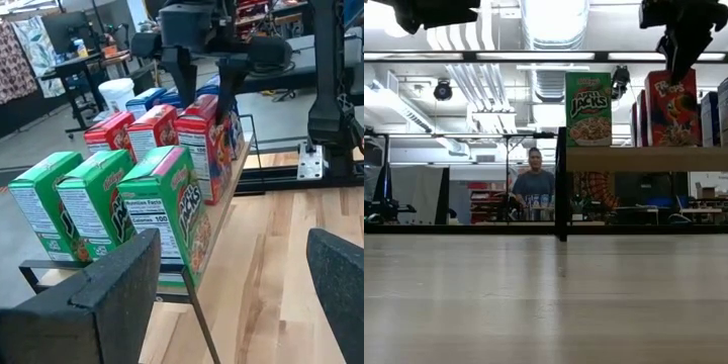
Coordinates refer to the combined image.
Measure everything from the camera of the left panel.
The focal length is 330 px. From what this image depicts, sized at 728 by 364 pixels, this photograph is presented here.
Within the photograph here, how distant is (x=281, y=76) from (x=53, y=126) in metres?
4.95

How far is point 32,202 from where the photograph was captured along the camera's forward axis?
13.68 inches

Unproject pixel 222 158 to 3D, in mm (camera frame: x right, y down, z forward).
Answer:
(55, -32, 435)

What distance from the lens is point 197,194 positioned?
328mm

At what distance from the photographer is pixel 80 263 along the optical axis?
376 mm

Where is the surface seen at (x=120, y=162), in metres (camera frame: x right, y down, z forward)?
(-0.062, -0.020, 0.343)

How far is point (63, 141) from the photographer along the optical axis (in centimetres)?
452.2

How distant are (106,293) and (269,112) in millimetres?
3742

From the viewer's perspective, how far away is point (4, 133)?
5357mm

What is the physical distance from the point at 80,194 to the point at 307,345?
0.32 meters

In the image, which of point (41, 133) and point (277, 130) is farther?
point (41, 133)

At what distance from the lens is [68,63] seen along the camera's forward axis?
4.06 m

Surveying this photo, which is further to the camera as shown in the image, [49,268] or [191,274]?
[49,268]

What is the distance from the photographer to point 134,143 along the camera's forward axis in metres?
0.42

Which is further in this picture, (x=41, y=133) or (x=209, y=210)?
(x=41, y=133)

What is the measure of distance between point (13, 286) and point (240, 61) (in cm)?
219.9

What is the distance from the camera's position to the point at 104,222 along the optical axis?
317 millimetres

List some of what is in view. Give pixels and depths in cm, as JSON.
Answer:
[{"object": "green boxes", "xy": [172, 202], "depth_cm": 28.0}]
